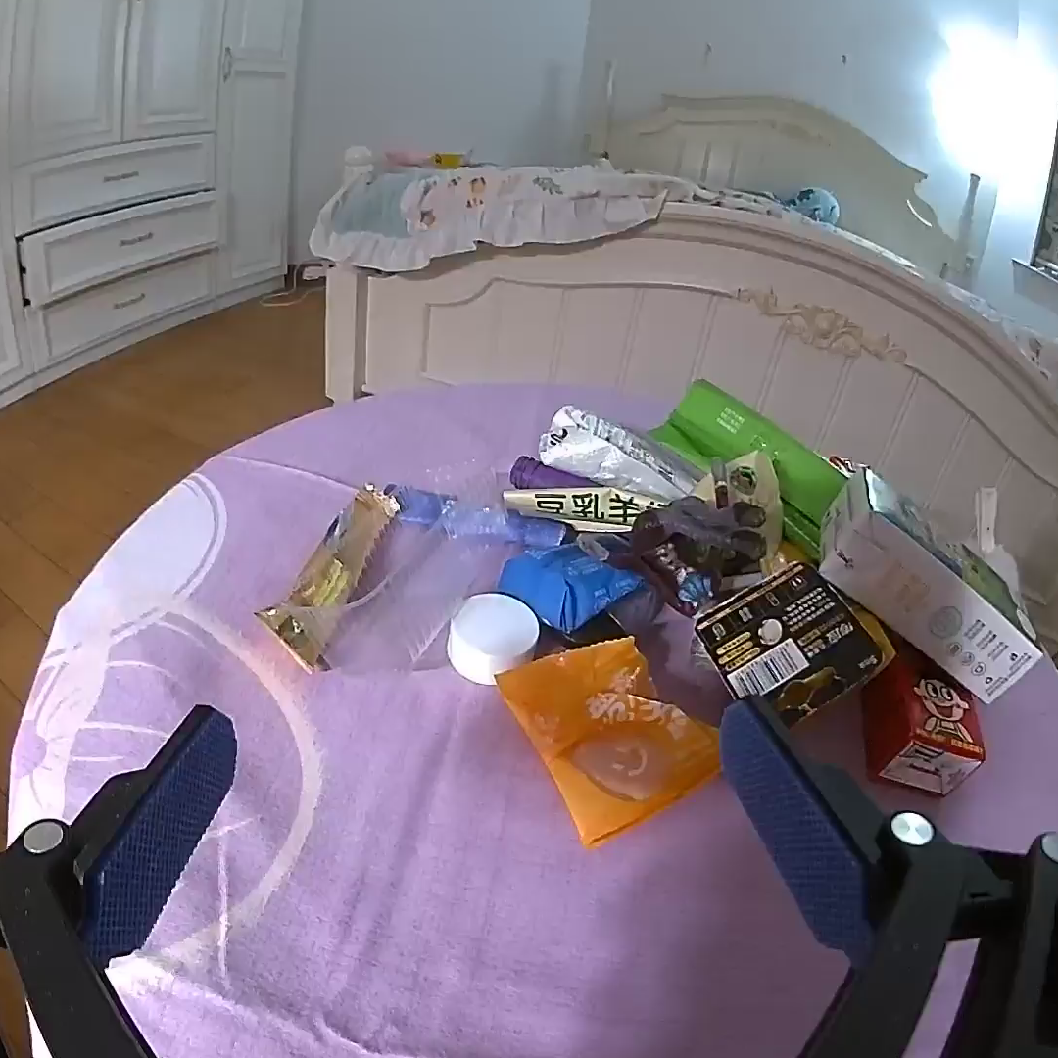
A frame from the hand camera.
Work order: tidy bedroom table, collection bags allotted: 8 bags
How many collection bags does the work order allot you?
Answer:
The work order allots 8 bags.
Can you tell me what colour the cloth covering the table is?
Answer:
Light purple
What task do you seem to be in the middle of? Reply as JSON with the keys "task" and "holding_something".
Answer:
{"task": "picking up or sorting a pile of empty packaging and wrappers on a table", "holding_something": false}
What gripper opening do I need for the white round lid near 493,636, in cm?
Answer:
3.2
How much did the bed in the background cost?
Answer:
I can't tell what the bed cost just from looking at it.
